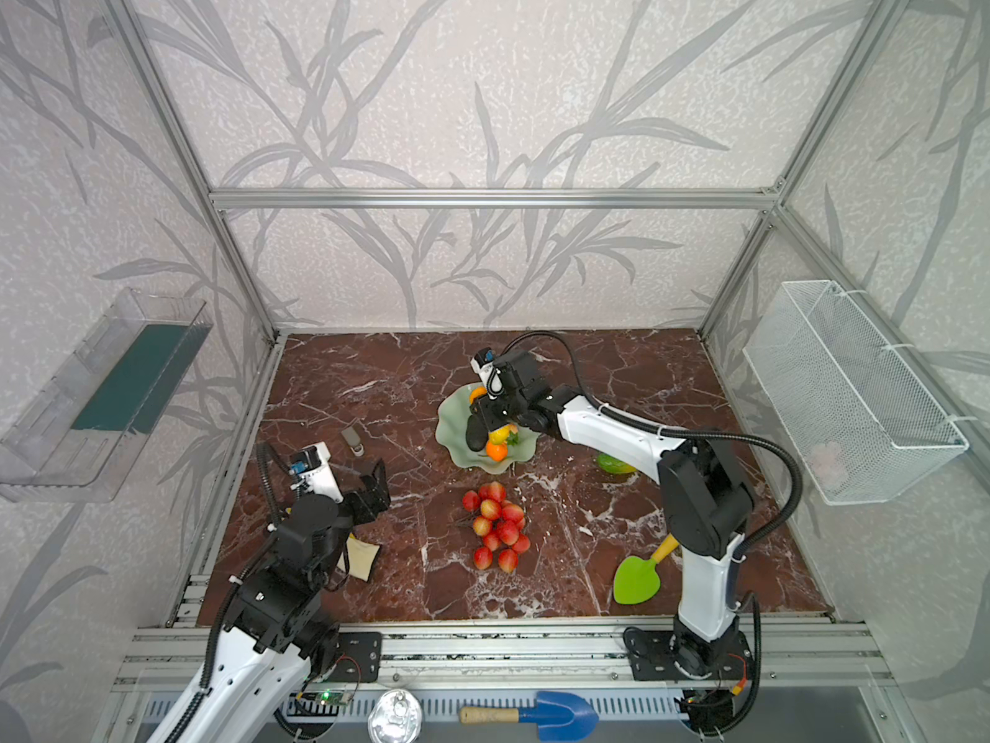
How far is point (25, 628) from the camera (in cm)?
59.3
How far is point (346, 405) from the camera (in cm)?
108.8
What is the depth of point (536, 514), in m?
0.920
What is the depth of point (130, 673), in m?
0.744
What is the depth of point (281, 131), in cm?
87.7
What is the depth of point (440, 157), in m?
0.920
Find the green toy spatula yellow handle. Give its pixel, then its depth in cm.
(636, 581), 83.4 cm
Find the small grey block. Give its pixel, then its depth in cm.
(353, 439), 98.6 cm
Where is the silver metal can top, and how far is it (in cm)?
(395, 715), 66.1 cm
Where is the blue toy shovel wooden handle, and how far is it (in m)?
(556, 717), 0.706 m
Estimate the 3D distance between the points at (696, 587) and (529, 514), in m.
0.362
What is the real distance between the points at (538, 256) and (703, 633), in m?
0.812
